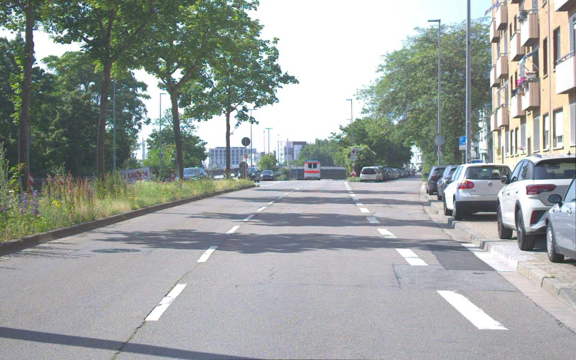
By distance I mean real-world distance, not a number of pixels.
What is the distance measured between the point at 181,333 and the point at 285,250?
8.99 metres

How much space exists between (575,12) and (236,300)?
26297 mm

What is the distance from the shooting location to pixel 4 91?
63759 millimetres

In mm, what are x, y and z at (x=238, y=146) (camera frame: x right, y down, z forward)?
(-2919, -1806, 63317)

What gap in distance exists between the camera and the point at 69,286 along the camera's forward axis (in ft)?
41.4

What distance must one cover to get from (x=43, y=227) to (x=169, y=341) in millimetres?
11412

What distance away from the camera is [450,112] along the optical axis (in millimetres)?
76828

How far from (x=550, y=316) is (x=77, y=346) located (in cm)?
493

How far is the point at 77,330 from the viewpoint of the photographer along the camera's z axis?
941 centimetres

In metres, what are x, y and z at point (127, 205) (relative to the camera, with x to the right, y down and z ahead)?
(-4.34, 0.79, 28.05)

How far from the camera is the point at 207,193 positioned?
1736 inches

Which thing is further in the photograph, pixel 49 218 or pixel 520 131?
pixel 520 131

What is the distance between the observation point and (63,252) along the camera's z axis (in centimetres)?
1711

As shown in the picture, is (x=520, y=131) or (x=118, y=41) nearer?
(x=118, y=41)

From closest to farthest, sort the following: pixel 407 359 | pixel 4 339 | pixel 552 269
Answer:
pixel 407 359
pixel 4 339
pixel 552 269

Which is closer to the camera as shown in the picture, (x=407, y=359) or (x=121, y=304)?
(x=407, y=359)

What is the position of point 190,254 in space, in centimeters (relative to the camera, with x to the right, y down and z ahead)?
(-159, 129, 1710)

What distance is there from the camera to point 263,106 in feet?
205

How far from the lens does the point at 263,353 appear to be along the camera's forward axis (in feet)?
27.4

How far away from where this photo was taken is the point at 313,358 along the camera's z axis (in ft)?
26.8

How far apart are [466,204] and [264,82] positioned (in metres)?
35.9

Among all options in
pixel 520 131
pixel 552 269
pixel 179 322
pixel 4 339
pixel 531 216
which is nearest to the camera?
pixel 4 339

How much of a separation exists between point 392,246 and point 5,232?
6.94 meters
